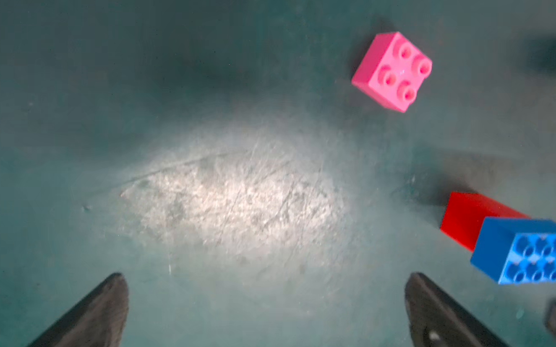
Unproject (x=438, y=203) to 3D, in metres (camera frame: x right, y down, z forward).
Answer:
(0.120, 0.020, 0.222)

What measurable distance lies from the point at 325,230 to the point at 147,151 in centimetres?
12.3

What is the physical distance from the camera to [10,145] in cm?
12.9

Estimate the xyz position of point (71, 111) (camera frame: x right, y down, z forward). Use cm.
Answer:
(-10.1, -2.9, 13.1)

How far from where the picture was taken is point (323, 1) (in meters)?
0.15

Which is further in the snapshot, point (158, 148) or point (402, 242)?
point (402, 242)

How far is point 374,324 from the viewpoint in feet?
0.80

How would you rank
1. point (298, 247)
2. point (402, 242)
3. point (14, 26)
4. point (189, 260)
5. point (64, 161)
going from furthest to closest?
point (402, 242), point (298, 247), point (189, 260), point (64, 161), point (14, 26)

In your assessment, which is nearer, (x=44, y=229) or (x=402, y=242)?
(x=44, y=229)

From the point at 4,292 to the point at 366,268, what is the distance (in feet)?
0.73

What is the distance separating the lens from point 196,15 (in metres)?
0.13

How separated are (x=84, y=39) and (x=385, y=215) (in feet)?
0.68

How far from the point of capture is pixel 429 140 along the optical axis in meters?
0.20

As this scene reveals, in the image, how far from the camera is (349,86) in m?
0.17

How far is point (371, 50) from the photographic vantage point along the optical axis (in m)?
0.16

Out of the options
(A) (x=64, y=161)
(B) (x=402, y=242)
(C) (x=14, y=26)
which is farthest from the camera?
(B) (x=402, y=242)

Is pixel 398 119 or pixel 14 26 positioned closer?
pixel 14 26

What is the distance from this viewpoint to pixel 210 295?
18.9 centimetres

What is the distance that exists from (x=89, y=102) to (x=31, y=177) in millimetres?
46

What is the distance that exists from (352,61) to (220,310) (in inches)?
6.73

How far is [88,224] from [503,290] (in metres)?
0.34

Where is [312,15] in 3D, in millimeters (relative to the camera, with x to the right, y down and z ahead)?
(19, -83, 149)

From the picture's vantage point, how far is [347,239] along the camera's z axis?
208 millimetres
